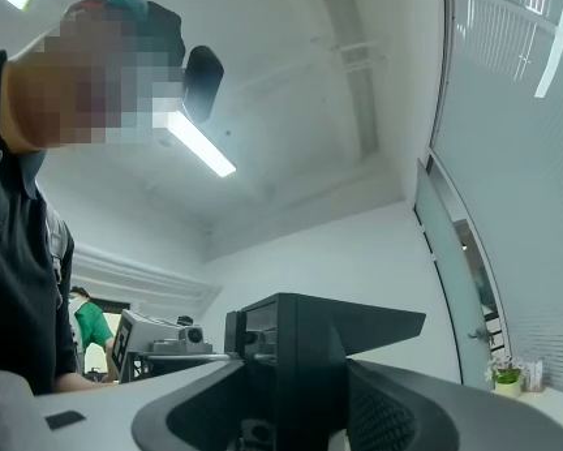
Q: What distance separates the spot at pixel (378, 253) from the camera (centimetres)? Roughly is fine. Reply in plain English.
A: The camera sees the spot at pixel (378, 253) at a depth of 203 centimetres.
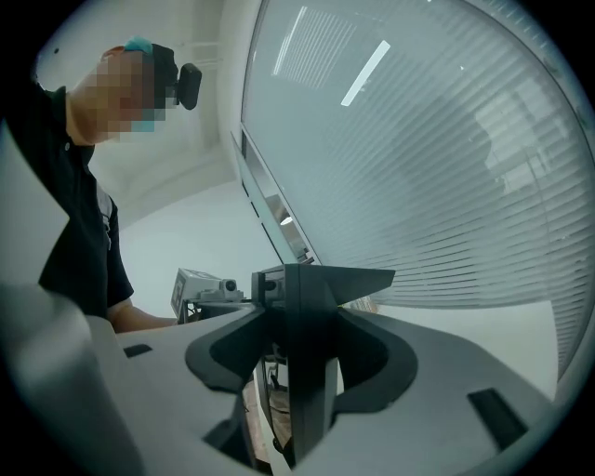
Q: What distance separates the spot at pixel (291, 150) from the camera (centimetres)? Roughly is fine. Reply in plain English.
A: The camera sees the spot at pixel (291, 150) at a depth of 64 centimetres.
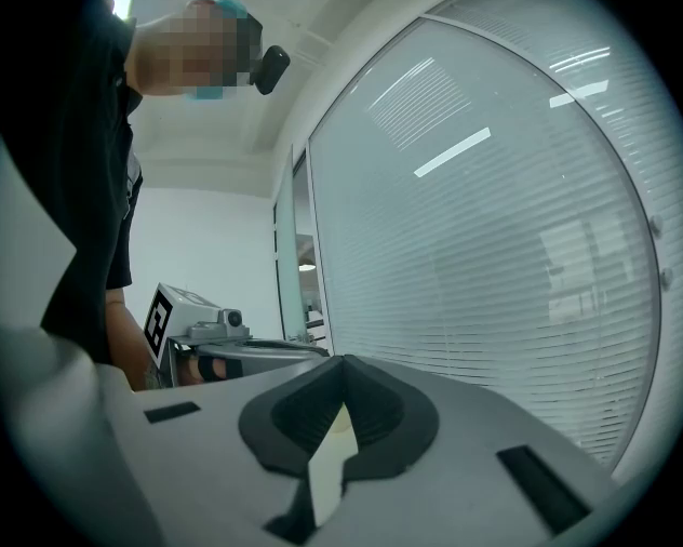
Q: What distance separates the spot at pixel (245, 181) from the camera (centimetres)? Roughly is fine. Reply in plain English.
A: The camera sees the spot at pixel (245, 181) at a depth of 168 centimetres.
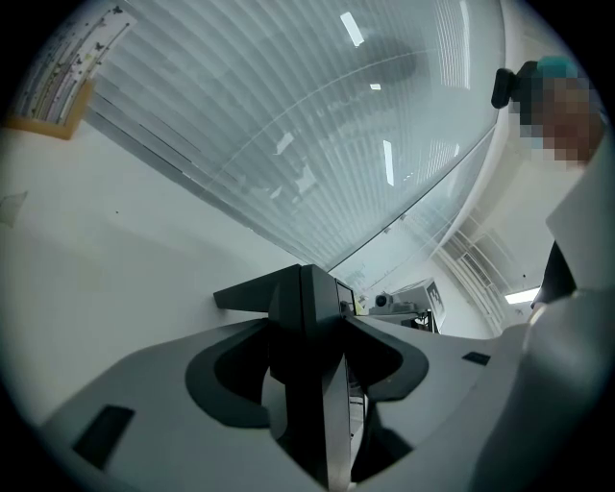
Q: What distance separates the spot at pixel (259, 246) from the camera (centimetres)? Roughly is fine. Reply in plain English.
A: The camera sees the spot at pixel (259, 246) at a depth of 33 centimetres.
